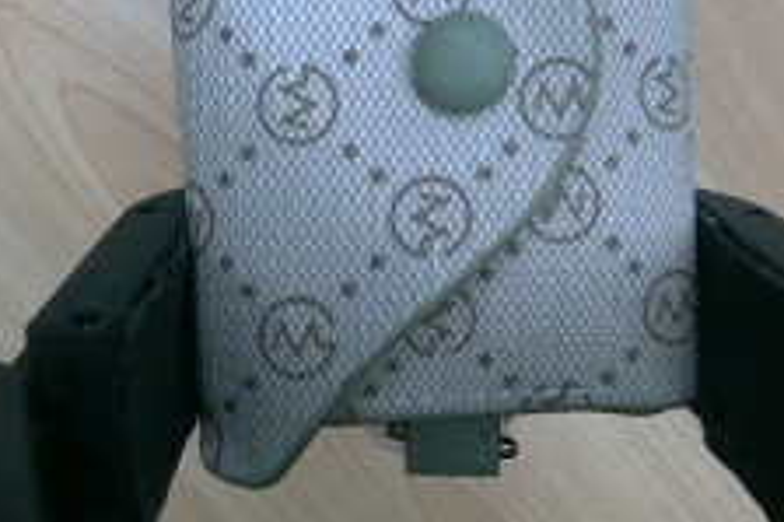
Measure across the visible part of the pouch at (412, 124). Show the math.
Actual size ≈ 5.3 cm
Edges: (187, 128), (687, 121)
Size in pixels = √((687 − 187)² + (128 − 121)²) = 500 px
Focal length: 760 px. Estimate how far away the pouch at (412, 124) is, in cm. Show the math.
Depth = focal length × actual size / size in pixels = 760 × 5.3 / 500 = 8.1 cm
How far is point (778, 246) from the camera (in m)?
0.078
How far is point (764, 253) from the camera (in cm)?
7.7
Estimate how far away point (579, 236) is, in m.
0.080
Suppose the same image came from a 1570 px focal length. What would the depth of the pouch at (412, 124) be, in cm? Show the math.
Depth = focal length × actual size / size in pixels = 1570 × 5.3 / 500 = 16.6 cm
